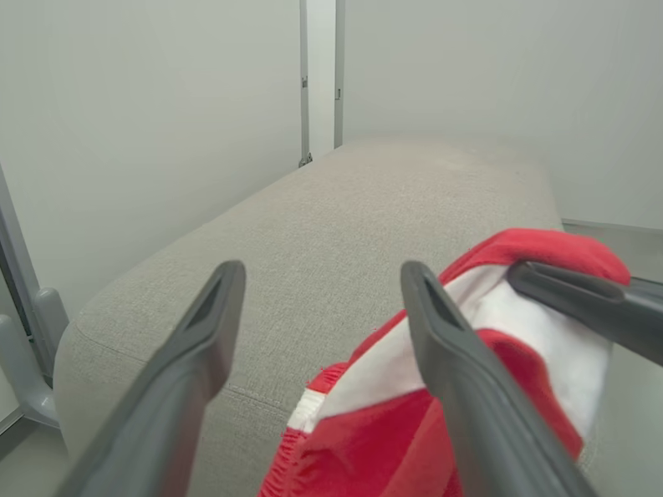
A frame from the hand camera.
Camera distance of the spot at pixel <515, 19>?
1. 192.3 centimetres
2. 105.0 centimetres
Answer:
2
What's the camera depth reading for the spot at pixel <335, 141>?
1. 80.1 centimetres
2. 440.5 centimetres
3. 141.4 centimetres
4. 249.5 centimetres
Answer:
3
Tell me the distance between the camera and the spot at pixel <259, 185>.
1. 206.4 centimetres
2. 125.5 centimetres
Answer:
2
Calculate the distance from the spot at pixel <556, 92> to the spot at pixel <322, 284>.
1. 189.8 centimetres
2. 101.4 centimetres
Answer:
2
Quick check: how far is the spot at pixel <335, 141> from the spot at pixel <297, 98>?
1. 9.5 centimetres
2. 38.5 centimetres
3. 77.6 centimetres
4. 19.1 centimetres
Answer:
4
From the camera's point of view, is the spot at pixel <556, 92> more than 210 centimetres away?
1. Yes
2. No
Answer:
2
Report the depth value at the spot at pixel <322, 284>.
1. 5.1 centimetres
2. 10.5 centimetres
3. 43.9 centimetres
4. 21.4 centimetres
Answer:
3
I need the actual distance from the spot at pixel <259, 185> to the spot at pixel <515, 19>, not the on-screen one.
1. 120.7 centimetres
2. 83.9 centimetres
Answer:
2
